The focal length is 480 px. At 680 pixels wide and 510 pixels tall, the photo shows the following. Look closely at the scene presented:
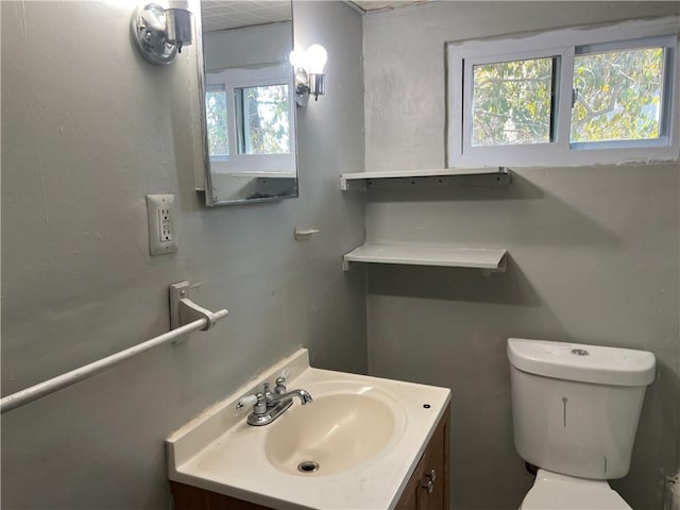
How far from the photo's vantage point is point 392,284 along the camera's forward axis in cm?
204

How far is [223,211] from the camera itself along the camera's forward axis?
117 centimetres

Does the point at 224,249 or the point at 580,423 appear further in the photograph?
the point at 580,423

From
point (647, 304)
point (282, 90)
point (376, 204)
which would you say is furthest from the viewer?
point (376, 204)

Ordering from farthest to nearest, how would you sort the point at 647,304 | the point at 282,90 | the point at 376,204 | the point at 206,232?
the point at 376,204
the point at 647,304
the point at 282,90
the point at 206,232

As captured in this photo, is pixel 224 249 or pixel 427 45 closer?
pixel 224 249

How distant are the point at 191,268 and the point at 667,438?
1737 millimetres

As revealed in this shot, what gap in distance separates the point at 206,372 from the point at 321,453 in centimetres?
42

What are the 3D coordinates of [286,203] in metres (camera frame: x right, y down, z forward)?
(-0.16, -0.16, 1.43)

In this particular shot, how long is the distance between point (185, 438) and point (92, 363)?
1.19 feet

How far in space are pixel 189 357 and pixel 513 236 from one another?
4.14ft

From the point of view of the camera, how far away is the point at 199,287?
109 cm

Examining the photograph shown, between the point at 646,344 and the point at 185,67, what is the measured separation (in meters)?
1.70

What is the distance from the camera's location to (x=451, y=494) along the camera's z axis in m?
2.03

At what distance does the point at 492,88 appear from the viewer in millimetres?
1817

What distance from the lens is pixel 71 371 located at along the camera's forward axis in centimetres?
79

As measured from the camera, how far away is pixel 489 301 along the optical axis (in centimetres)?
188

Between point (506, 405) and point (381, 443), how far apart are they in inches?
34.2

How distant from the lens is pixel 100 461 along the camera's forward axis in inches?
34.6

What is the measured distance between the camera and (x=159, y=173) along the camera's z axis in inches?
38.2

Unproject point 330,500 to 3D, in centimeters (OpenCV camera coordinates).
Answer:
(-2, 48, 93)

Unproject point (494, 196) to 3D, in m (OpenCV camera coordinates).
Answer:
(0.59, -0.22, 1.80)
